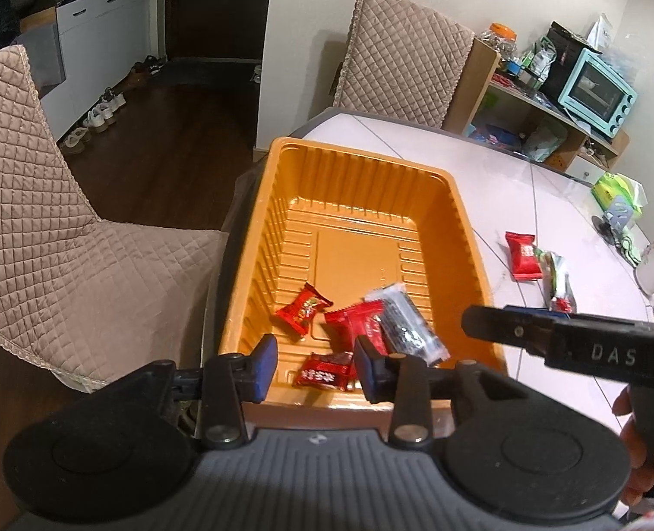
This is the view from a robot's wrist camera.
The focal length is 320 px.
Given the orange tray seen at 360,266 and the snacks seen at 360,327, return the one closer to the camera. The snacks.
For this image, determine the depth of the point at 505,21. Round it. Approximately 90 cm.
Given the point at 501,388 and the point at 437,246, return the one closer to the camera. The point at 501,388.
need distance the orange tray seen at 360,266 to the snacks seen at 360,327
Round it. Approximately 9 cm.
